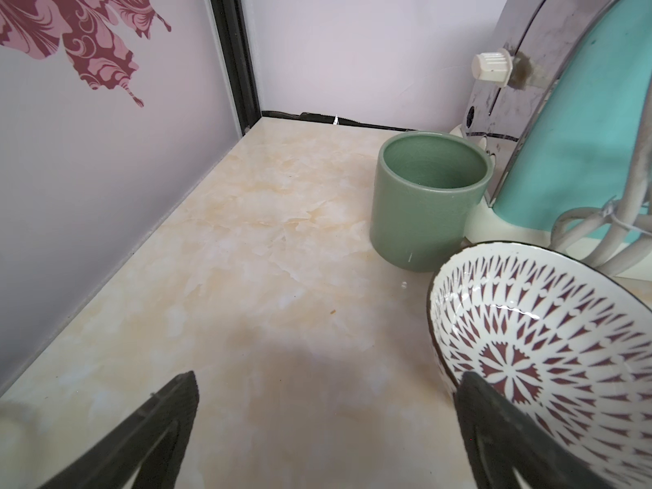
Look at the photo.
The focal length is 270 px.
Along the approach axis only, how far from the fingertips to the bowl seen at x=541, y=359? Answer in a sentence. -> The approach depth from the fingertips to the bowl seen at x=541, y=359 is about 1.9 inches.
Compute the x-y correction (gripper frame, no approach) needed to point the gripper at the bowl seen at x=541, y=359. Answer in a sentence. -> It's 4.9 inches to the right and 1.7 inches down in the gripper's frame.
